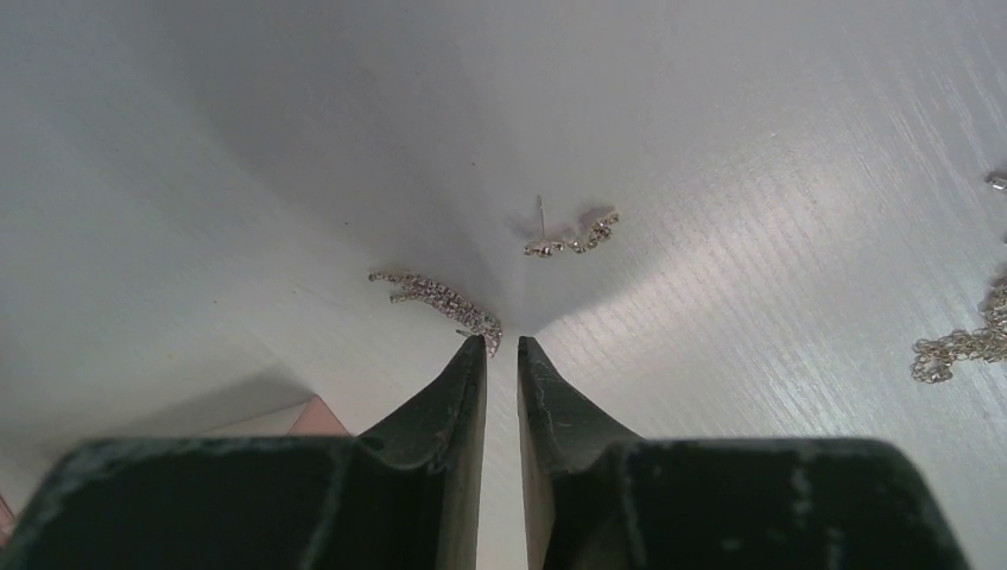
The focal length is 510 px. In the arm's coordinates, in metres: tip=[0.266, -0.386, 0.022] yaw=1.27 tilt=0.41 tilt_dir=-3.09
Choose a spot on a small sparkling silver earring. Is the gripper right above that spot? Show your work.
Small sparkling silver earring: at (539, 248)
Going straight down, the gripper lands at: (506, 328)
Offset right in the picture ~ 0.009 m
Offset up in the picture ~ 0.028 m
Picture right, in the arm's axes = (cos(yaw), sin(yaw)) = (cos(1.27), sin(1.27)) = (0.296, 0.955)
Picture up, in the arm's axes = (-sin(yaw), cos(yaw)) = (-0.955, 0.296)
Move = offset right * picture right + offset up * picture up = 0.009 * (0.296, 0.955) + 0.028 * (-0.955, 0.296) = (-0.024, 0.017) m
Goal = tip + move = (0.266, -0.386) + (-0.024, 0.017) = (0.242, -0.369) m
Length of the move = sqrt((-0.024)**2 + 0.017**2) = 0.029 m
Lined up (within 0.02 m)? 0.029 >= 0.02, so no
